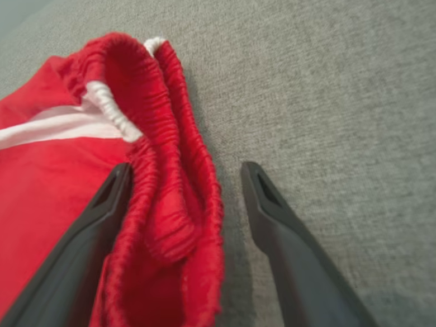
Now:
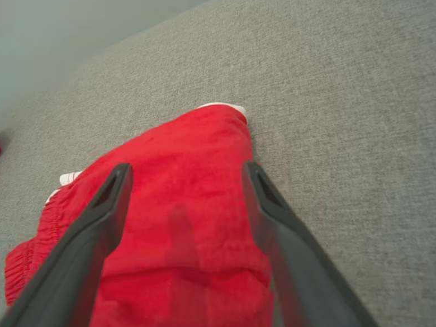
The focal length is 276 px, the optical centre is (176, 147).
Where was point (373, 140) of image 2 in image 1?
[246, 18]
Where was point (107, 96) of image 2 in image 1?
[23, 49]
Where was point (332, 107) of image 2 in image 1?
[214, 0]
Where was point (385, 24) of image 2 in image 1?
out of view
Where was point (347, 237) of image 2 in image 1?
[218, 110]
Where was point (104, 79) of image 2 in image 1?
[24, 35]
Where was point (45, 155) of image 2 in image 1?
out of view
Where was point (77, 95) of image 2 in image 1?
out of view
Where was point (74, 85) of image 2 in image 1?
out of view
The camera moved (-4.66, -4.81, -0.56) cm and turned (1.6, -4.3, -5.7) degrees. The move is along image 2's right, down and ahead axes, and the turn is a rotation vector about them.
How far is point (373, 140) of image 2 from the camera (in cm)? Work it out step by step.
Same point in image 1: (246, 18)
Lens distortion: small
Corrected for the turn = (246, 18) rotated by (-1.6, 4.3, 5.7) degrees = (280, 33)
Disparity in y = 33 - 140 = -107 px
Pixels from centre = 33 - 147 = -114 px
Depth = (focal length * move down - pixels from centre * move ahead) / disparity = (276 * (-4.81) - (-114) * (-0.56)) / (-107) = (-1327.56 - 63.84) / (-107) = -1391.4 / (-107) = 13.0 cm
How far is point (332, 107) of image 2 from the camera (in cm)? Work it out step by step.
Same point in image 1: (214, 0)
Lens distortion: small
Corrected for the turn = (214, 0) rotated by (-1.6, 4.3, 5.7) degrees = (249, 13)
Disparity in y = 13 - 107 = -94 px
Pixels from centre = 13 - 147 = -134 px
Depth = (focal length * move down - pixels from centre * move ahead) / disparity = (276 * (-4.81) - (-134) * (-0.56)) / (-94) = (-1327.56 - 75.04) / (-94) = -1402.6 / (-94) = 14.9 cm
